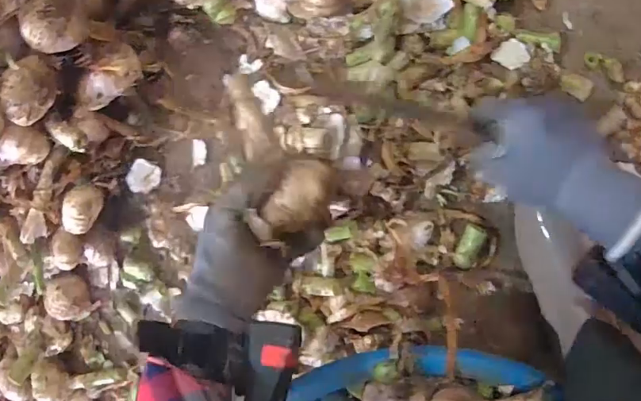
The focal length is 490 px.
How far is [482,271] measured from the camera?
449 millimetres

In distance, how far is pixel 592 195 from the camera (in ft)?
0.887

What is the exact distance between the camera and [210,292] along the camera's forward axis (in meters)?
0.314

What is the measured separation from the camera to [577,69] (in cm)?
39.1

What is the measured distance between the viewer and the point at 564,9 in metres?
0.387

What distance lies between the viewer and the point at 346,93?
434mm

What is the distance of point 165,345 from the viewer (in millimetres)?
305

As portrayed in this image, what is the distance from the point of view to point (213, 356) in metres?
0.303
